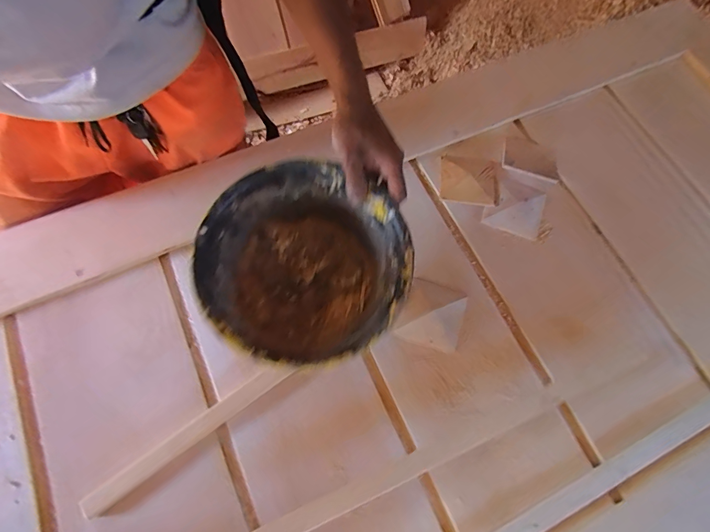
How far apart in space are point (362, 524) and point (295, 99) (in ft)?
4.972

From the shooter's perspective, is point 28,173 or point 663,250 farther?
point 663,250

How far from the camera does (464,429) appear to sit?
1.603ft

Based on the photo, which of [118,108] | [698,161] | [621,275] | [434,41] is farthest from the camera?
[434,41]

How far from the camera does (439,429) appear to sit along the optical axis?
1.598ft

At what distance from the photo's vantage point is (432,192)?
60.9 centimetres

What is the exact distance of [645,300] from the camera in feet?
1.862

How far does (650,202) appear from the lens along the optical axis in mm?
699

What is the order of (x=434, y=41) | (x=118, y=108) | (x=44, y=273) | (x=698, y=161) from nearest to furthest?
(x=118, y=108)
(x=44, y=273)
(x=698, y=161)
(x=434, y=41)

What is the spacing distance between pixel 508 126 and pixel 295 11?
42.7 centimetres

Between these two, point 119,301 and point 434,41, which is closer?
point 119,301

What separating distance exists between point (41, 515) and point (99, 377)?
159 millimetres

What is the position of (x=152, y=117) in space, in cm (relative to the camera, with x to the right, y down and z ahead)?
(-27.3, -20.0, 50.0)

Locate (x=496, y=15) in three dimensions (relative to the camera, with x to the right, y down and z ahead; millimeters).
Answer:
(591, -1047, 1557)

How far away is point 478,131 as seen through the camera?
0.636 meters

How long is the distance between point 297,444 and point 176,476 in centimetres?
14.9

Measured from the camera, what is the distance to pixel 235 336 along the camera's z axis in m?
0.390

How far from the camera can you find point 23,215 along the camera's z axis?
0.551 m

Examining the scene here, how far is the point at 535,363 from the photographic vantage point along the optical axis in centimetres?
52.1

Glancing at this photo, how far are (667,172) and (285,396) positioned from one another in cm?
76.8

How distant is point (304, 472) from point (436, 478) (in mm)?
166

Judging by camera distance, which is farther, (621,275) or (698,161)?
(698,161)

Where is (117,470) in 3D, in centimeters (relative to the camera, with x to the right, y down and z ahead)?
(-29.0, 25.0, 45.4)
